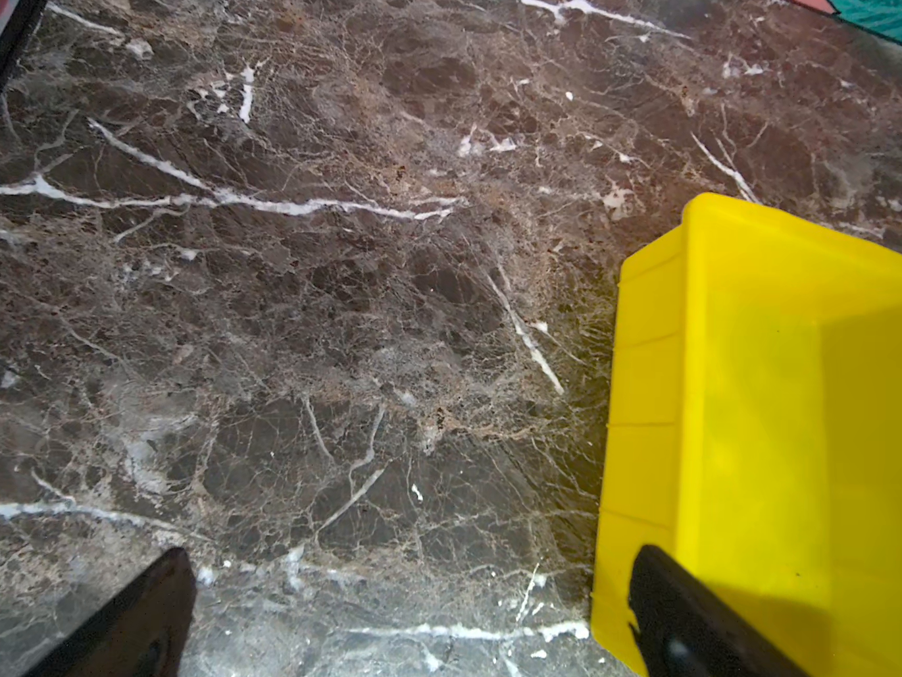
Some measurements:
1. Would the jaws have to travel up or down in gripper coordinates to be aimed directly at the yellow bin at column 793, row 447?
down
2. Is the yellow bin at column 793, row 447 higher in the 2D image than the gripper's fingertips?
yes
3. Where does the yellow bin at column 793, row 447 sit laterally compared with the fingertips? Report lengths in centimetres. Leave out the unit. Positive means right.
+26.0
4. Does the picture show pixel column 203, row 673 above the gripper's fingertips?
no
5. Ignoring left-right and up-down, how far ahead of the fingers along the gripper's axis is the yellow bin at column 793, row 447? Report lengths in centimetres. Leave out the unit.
16.5
